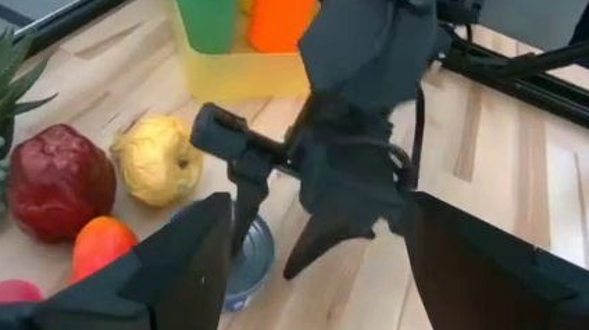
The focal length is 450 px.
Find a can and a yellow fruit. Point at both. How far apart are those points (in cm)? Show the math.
Can: at (242, 265), depth ≈ 35.1 cm
Yellow fruit: at (156, 157), depth ≈ 35.4 cm
Difference in the image plane ≈ 10.8 cm
Depth difference = 35.4 - 35.1 = 0.3 cm
Distance = √(difference in the image plane² + depth difference²) = √(10.8² + 0.3²) = 10.8 cm
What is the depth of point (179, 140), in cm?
37.0
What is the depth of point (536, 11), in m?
3.08
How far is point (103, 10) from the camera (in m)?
0.57
